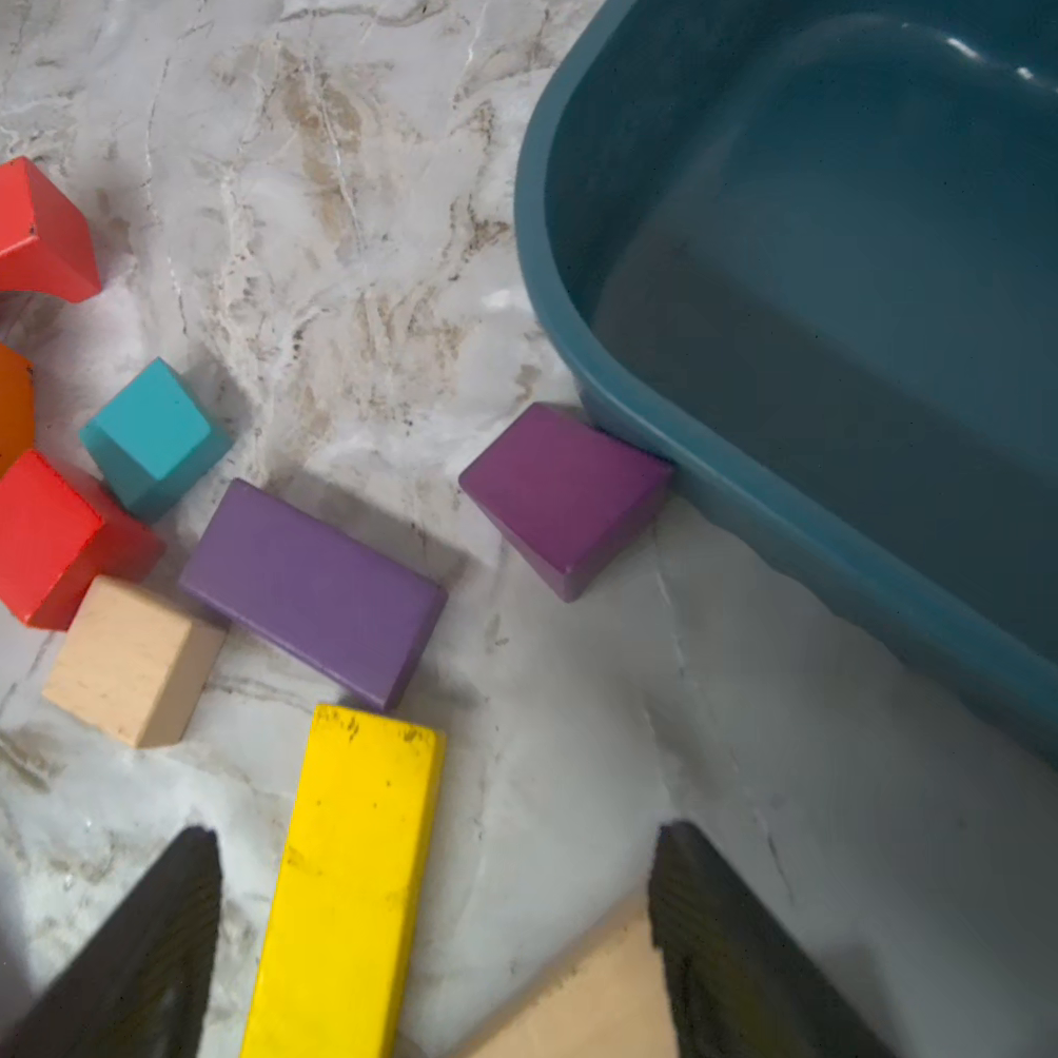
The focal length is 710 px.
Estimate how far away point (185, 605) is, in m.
0.188
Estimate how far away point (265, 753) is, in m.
0.175
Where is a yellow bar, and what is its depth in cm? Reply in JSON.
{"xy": [351, 903], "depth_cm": 14.9}
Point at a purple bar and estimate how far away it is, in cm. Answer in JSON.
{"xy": [314, 593], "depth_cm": 16.9}
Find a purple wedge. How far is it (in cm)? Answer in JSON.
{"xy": [564, 495], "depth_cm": 14.8}
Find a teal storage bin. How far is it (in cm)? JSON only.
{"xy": [545, 292], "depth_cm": 12.1}
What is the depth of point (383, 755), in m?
0.156
